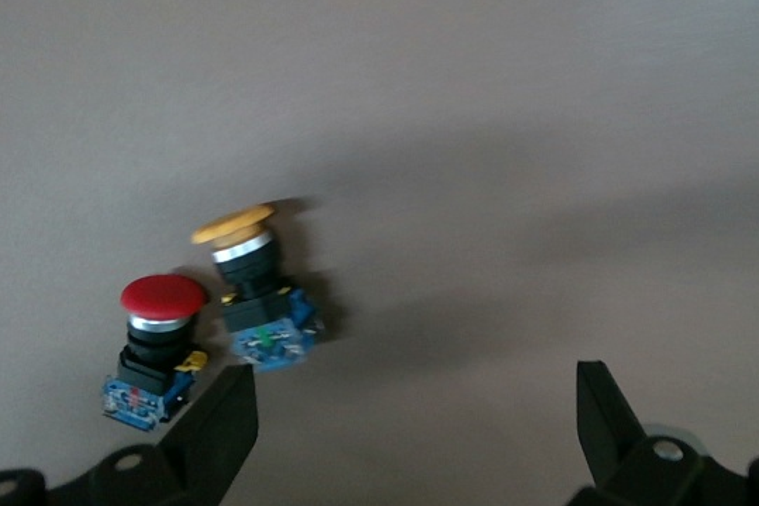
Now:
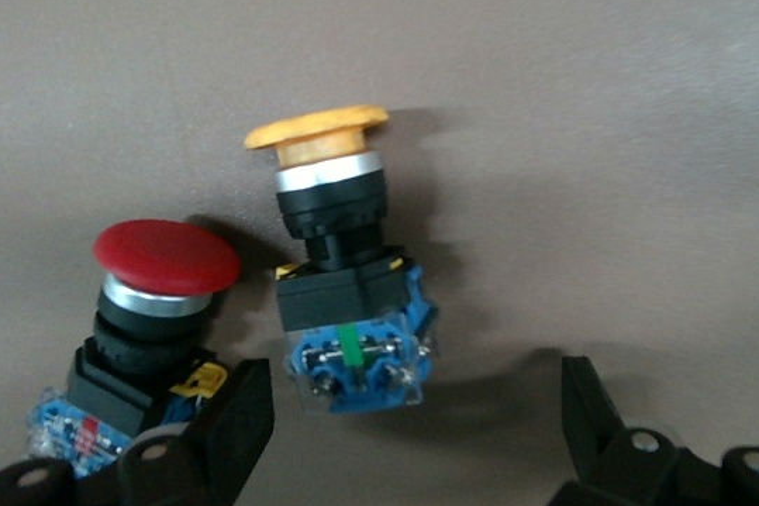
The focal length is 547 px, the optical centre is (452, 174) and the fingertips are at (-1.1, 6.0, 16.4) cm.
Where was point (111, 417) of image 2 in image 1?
[145, 387]
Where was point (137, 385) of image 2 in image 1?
[156, 368]
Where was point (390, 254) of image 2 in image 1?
[281, 286]
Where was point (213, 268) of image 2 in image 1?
[188, 301]
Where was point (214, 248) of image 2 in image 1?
[188, 289]
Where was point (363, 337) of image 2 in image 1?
[269, 332]
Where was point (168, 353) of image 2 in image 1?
[171, 349]
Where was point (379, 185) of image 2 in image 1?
[271, 249]
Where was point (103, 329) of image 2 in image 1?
[132, 341]
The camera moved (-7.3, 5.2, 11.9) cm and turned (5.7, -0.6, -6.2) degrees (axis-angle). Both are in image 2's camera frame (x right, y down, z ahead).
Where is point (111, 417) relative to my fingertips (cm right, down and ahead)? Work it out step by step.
Same point in image 1: (145, 387)
Lens distortion: small
Corrected for the turn = (145, 387) rotated by (-5.7, 0.6, 6.2) degrees = (115, 415)
Shift in x = 115 - 111 = 4 px, too small to triangulate
Estimated depth: about 15.3 cm
Right of the camera: about -9.7 cm
Down from the camera: about 6.9 cm
Offset = (right, down, depth) - fingertips = (-9.7, 6.9, 15.3) - (-1.1, 6.0, 16.4) = (-8.6, 0.9, -1.1) cm
Would the fingertips close on that exact spot? no
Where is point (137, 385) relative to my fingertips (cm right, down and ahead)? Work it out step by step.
Same point in image 1: (156, 368)
Lens distortion: small, but the point shifts too little to triangulate reliably
Estimated depth: about 15.3 cm
Right of the camera = (x - centre x) * depth / focal length = (137 - 452) * 15.3 / 547 = -8.8 cm
Down from the camera = (y - centre y) * depth / focal length = (385 - 174) * 15.3 / 547 = 5.9 cm
Offset = (right, down, depth) - fingertips = (-8.8, 5.9, 15.3) - (-1.1, 6.0, 16.4) = (-7.7, -0.1, -1.1) cm
Would the fingertips close on that exact spot? no
